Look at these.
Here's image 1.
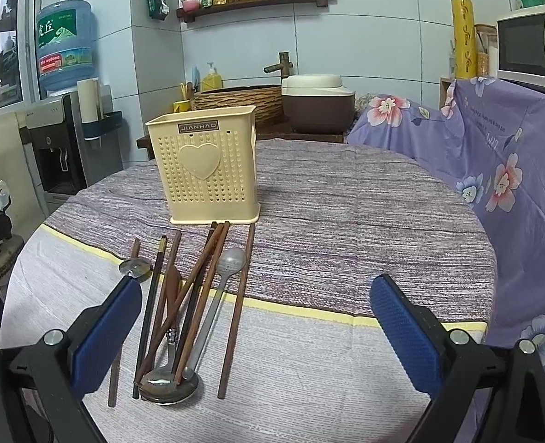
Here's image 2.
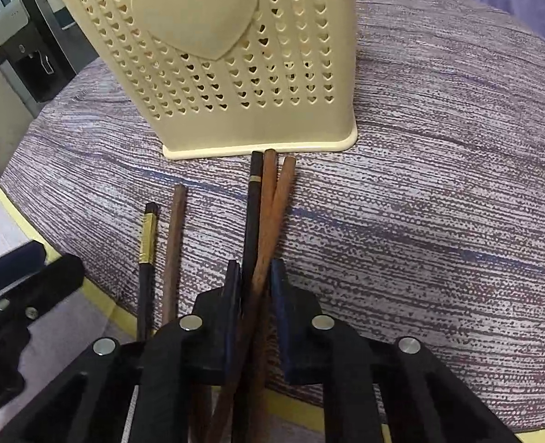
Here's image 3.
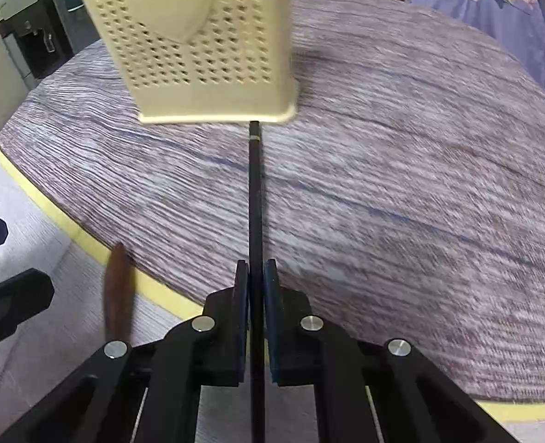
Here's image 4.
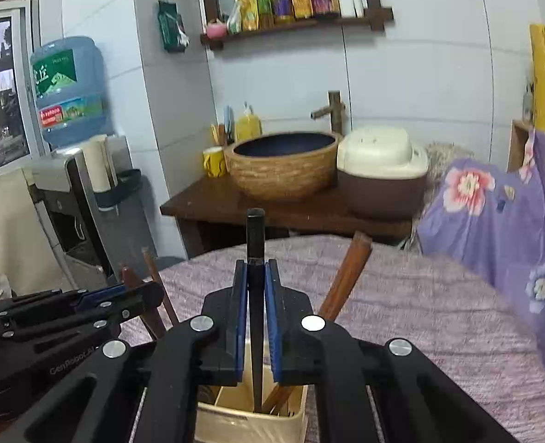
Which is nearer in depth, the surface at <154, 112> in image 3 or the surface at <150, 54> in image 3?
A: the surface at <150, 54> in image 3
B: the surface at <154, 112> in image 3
A
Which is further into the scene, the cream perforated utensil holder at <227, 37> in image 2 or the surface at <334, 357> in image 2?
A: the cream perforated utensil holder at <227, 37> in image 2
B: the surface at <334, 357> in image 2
A
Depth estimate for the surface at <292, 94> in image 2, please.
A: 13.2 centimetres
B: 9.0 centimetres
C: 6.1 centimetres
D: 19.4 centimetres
A
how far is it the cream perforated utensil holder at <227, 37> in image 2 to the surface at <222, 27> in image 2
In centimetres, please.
0.6 centimetres
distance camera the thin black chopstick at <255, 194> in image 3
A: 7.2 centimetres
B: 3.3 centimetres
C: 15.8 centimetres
C
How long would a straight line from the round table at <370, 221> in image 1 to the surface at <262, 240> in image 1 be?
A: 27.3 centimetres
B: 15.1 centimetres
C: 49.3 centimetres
B
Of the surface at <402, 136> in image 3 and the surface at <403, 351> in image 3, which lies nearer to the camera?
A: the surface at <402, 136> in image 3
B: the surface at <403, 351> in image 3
B
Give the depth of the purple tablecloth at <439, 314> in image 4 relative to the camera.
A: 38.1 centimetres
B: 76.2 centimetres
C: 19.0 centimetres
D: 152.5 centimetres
A
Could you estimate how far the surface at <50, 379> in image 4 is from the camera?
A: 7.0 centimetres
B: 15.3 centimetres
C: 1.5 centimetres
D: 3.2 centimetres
A
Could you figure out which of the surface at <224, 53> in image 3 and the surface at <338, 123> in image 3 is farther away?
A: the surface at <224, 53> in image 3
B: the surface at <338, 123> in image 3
B
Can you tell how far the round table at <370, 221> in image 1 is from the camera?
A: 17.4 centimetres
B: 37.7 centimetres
B
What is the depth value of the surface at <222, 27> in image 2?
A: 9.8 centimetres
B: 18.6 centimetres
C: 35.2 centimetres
A
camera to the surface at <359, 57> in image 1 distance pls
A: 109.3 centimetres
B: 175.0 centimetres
A
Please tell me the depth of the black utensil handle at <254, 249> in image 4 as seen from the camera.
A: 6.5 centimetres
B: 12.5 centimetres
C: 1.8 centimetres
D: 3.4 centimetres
B
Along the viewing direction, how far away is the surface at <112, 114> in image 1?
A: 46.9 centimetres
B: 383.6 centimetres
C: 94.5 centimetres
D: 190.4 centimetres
C
